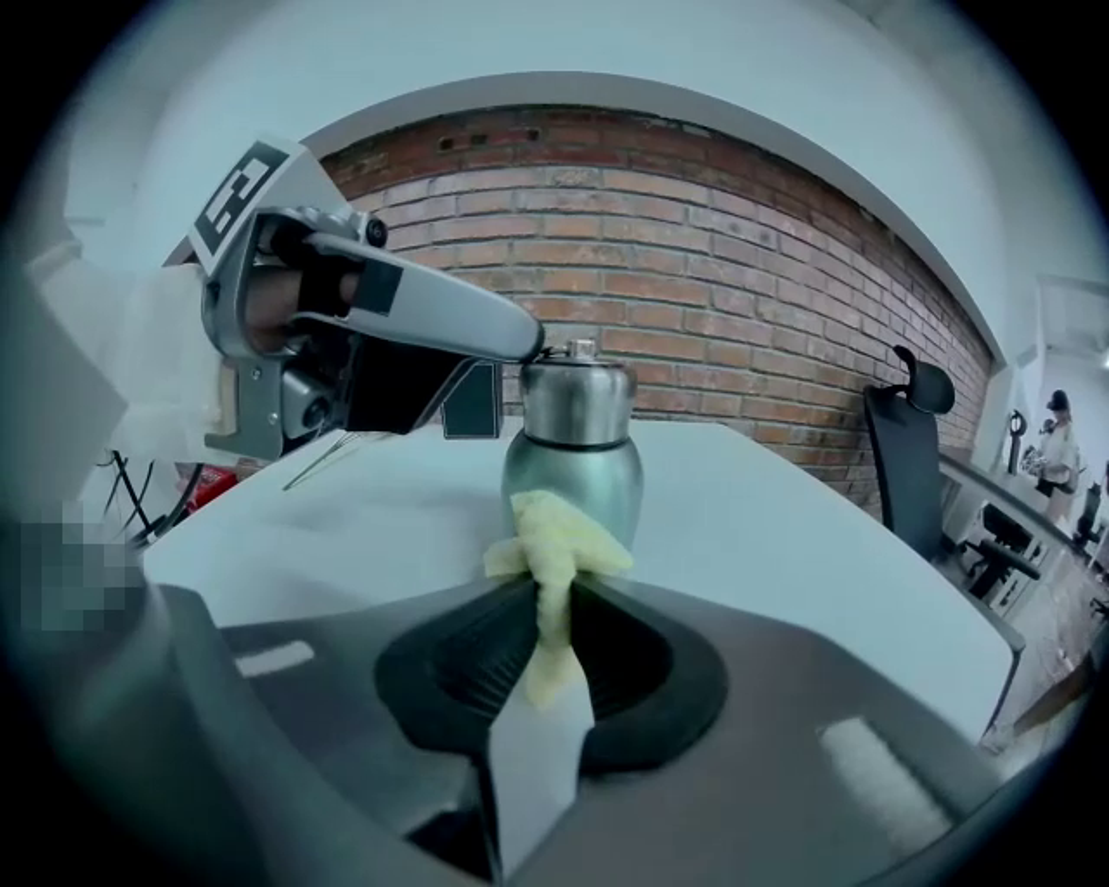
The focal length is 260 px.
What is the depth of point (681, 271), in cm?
46.6
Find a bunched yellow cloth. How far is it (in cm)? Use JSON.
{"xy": [555, 553], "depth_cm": 8.3}
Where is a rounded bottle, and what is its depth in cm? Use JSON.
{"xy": [581, 456], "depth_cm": 10.5}
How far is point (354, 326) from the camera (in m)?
0.078
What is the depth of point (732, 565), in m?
0.176
